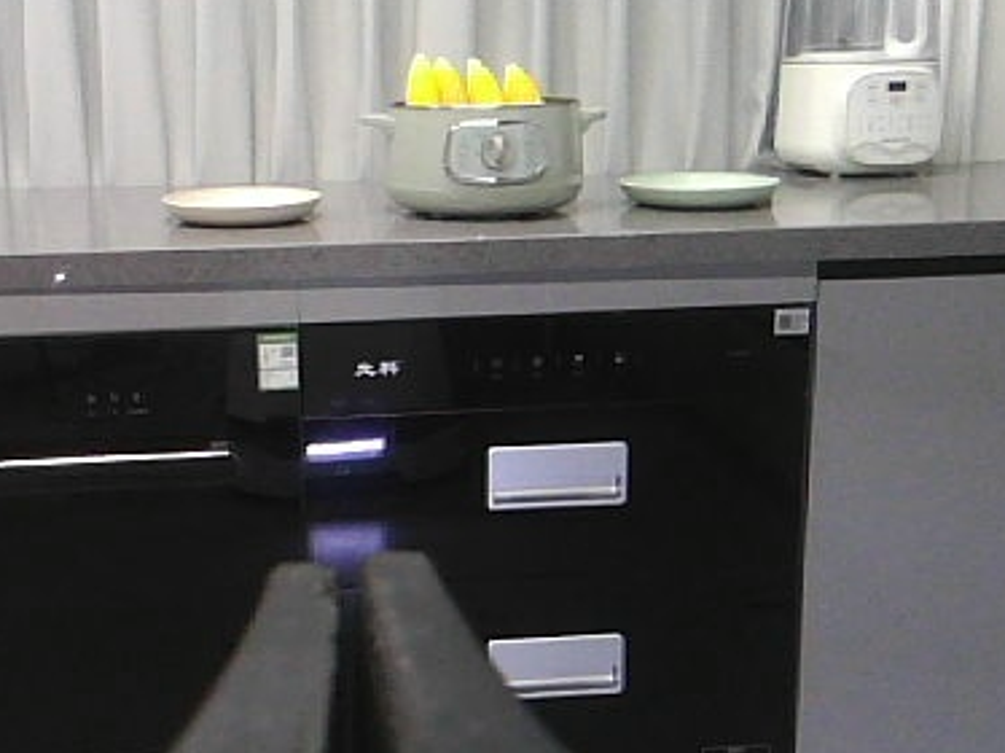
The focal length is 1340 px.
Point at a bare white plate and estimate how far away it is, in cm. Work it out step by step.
Pixel: (245, 203)
Endpoints: (167, 205), (315, 205)
Span in the image = 315 − 167 = 148 px
True span ≈ 17.5 cm
Depth = focal length × true span ÷ span in the image = 1340 × 17.5 ÷ 148 = 158.4 cm
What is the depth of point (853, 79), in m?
1.869
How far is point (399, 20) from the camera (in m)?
2.010
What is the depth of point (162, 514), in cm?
148.0
